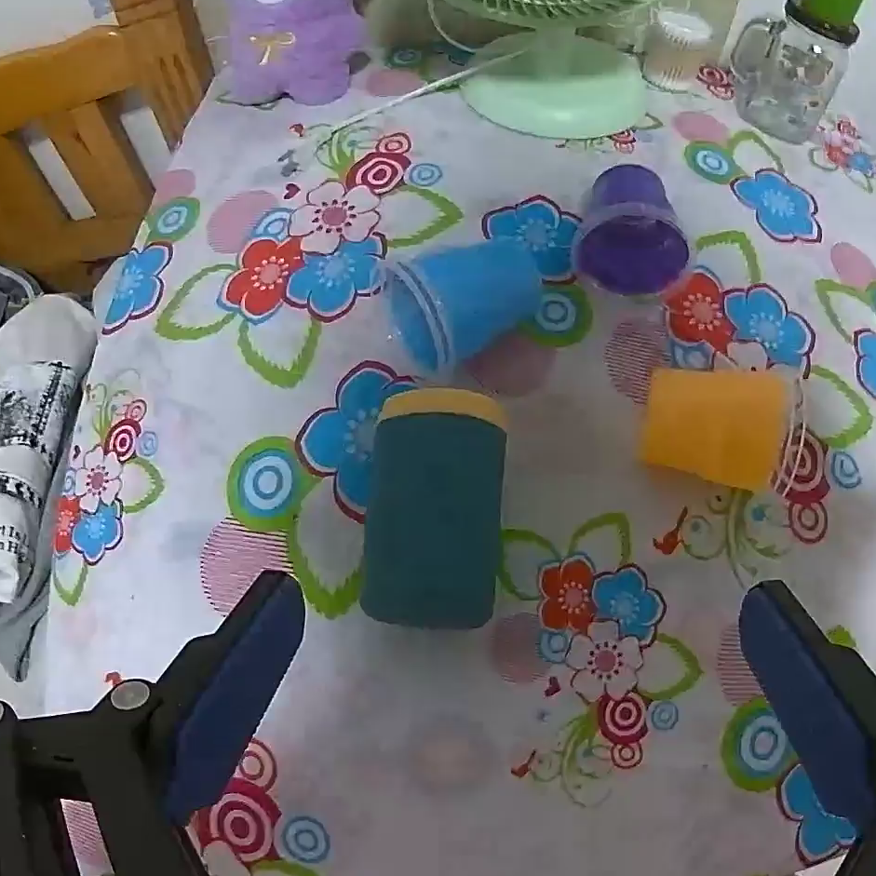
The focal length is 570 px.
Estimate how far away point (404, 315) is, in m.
0.340
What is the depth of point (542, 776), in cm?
25.4
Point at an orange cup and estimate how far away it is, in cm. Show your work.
Pixel: (713, 425)
Opposite edges: (704, 480), (726, 369)
Span in pixels = sqrt((726 - 704)^2 + (480 - 369)^2) = 113 px
Real span: about 6.1 cm
Distance = focal length * real span / span in pixels = 570 * 6.1 / 113 = 30.8 cm
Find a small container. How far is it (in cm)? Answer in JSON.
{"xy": [677, 47], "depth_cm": 45.6}
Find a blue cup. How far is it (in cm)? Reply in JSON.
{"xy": [464, 315], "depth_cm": 29.9}
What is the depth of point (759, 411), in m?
0.274
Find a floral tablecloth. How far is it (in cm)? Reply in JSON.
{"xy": [418, 746], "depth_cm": 25.7}
